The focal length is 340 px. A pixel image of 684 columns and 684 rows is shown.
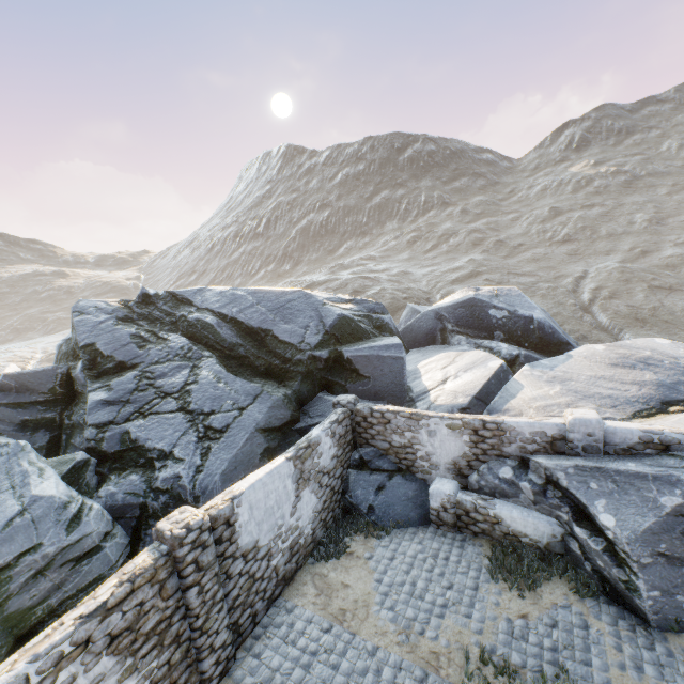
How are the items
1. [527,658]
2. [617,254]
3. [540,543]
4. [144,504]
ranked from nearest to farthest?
[527,658]
[540,543]
[144,504]
[617,254]

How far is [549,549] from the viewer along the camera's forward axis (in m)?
8.20

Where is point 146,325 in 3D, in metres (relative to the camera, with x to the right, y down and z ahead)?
(-8.26, -0.70, 14.48)

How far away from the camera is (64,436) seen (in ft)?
44.9

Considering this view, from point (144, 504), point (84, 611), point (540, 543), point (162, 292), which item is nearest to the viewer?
point (84, 611)

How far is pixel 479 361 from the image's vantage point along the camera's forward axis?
13.9 meters

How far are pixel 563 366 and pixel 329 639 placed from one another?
11.8 m

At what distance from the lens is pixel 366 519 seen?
9844 millimetres

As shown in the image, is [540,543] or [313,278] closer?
[540,543]

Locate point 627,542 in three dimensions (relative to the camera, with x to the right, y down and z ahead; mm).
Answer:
(5636, 3951, 6742)

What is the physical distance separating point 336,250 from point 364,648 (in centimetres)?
7366

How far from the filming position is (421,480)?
33.8 feet

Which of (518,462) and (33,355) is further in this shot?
(33,355)

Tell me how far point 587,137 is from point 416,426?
100577mm

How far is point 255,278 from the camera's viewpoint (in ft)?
251

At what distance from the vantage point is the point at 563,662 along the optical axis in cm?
609

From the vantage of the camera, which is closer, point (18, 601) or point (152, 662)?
point (152, 662)

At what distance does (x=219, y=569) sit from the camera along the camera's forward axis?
6469 millimetres

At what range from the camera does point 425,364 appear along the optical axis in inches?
610

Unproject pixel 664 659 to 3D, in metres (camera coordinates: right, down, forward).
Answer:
(5.63, 5.55, 5.97)

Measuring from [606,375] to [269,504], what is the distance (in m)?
12.2

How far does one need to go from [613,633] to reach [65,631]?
913 centimetres

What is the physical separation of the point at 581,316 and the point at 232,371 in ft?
97.8
